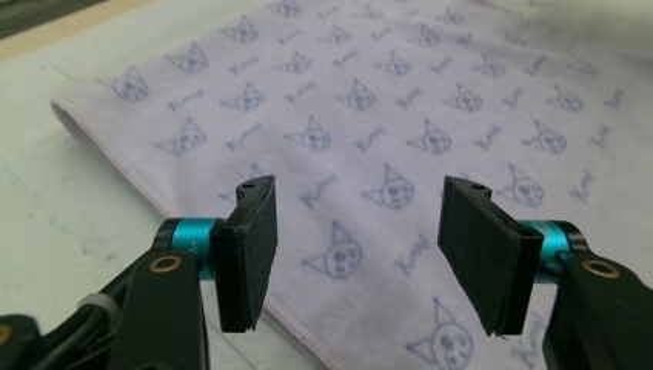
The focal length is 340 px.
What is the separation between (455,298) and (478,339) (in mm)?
20

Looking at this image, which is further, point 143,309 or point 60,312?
point 60,312

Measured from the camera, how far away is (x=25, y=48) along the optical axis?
0.272 metres

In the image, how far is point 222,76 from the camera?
257 mm

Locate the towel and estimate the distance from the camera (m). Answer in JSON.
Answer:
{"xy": [399, 116], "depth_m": 0.238}

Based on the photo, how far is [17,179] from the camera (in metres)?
0.195

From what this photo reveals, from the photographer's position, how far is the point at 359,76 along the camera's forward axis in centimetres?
26.1

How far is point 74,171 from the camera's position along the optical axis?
0.200m

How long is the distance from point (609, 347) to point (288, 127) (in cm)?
20.1

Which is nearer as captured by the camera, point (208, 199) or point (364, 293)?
point (364, 293)

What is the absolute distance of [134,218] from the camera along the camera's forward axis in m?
0.183

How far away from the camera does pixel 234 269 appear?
0.073 metres

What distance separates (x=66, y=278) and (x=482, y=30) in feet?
1.195

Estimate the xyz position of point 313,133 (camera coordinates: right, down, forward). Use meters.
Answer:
(-0.009, -0.035, 0.226)

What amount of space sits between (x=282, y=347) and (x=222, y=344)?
27 millimetres

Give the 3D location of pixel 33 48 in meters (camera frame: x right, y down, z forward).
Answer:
(-0.241, -0.112, 0.272)

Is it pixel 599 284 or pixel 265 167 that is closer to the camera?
pixel 599 284

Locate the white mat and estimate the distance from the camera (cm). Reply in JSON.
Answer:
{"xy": [70, 191], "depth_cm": 19.2}

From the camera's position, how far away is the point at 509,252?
7.2cm
